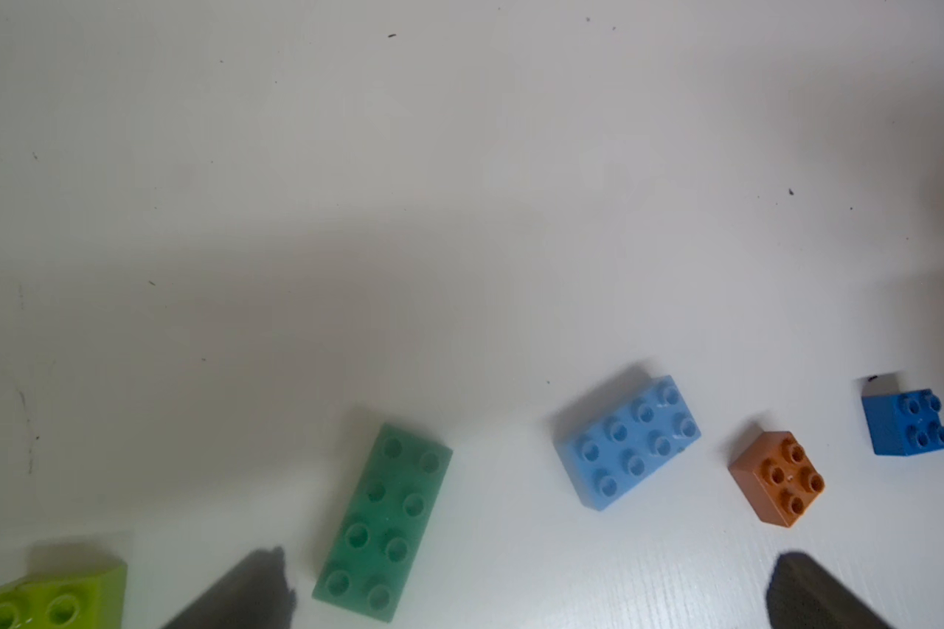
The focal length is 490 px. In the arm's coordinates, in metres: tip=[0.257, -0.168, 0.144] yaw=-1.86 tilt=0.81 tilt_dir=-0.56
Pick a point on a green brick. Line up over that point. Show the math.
Green brick: at (383, 523)
Going straight down, the gripper lands at: (446, 511)
Error right in the picture ≈ -0.026 m
Error up in the picture ≈ -0.003 m
Picture right, in the arm's axes = (cos(yaw), sin(yaw)) = (cos(-1.86), sin(-1.86)) = (-0.285, -0.958)
Picture up, in the arm's axes = (-sin(yaw), cos(yaw)) = (0.958, -0.285)
Move = error right × picture right + error up × picture up = -0.026 × (-0.285, -0.958) + (-0.003) × (0.958, -0.285) = (0.005, 0.026) m
Goal = tip + move = (0.257, -0.168) + (0.005, 0.026) = (0.262, -0.142) m
Length of the move = √(0.005² + 0.026²) = 0.026 m
Already lined up (within 0.02 m)? 0.026 ≥ 0.02, so no
